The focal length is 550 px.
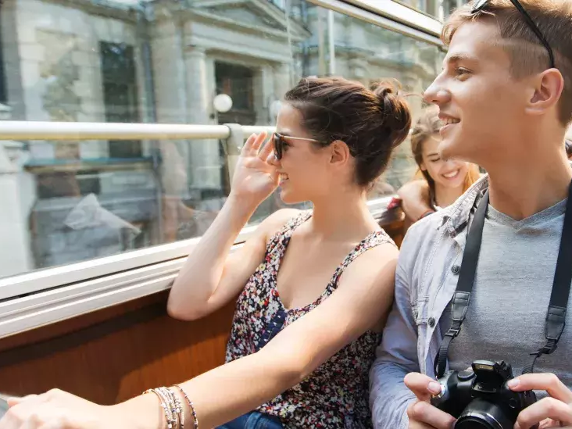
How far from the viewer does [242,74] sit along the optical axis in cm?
269

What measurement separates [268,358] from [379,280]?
1.46 ft

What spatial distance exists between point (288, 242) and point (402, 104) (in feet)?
1.99

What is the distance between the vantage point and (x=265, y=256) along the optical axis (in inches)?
75.0

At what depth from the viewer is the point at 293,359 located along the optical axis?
124cm

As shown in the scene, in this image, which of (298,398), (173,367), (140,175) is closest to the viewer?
(298,398)

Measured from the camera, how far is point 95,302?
1598 millimetres

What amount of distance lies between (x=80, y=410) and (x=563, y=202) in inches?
40.1

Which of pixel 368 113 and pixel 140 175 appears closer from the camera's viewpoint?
pixel 368 113

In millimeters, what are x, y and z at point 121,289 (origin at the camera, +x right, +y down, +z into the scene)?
(-482, 221, 1670)

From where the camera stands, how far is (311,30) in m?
3.16

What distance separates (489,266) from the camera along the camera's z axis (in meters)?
1.20

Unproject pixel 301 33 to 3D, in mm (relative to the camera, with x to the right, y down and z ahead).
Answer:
(87, -1003, 3083)

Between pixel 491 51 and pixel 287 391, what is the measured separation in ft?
3.43

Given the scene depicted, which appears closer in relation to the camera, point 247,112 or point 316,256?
point 316,256

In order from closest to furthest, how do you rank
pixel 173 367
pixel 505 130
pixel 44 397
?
1. pixel 44 397
2. pixel 505 130
3. pixel 173 367

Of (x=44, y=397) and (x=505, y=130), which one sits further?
(x=505, y=130)

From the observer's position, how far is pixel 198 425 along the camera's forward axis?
39.9 inches

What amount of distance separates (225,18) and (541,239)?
2.11 metres

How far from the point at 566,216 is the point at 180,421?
87cm

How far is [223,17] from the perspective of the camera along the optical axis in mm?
2797

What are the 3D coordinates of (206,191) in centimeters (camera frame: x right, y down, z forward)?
(-35, -10, 248)

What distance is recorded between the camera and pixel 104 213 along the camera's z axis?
2.12 meters
